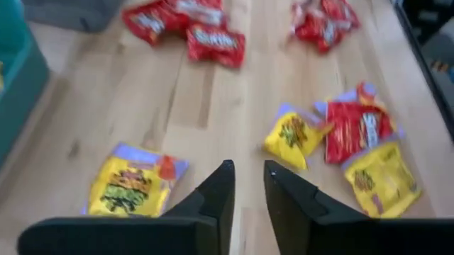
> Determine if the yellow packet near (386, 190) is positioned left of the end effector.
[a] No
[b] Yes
[a] No
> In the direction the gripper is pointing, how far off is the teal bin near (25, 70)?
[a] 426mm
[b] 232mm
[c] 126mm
[c] 126mm
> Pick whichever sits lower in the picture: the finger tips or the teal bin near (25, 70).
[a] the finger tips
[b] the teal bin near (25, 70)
[a] the finger tips
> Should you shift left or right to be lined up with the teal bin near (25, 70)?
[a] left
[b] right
[a] left
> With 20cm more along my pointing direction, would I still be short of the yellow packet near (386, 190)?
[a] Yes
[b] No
[b] No
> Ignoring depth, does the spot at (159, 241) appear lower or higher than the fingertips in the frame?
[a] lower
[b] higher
[a] lower
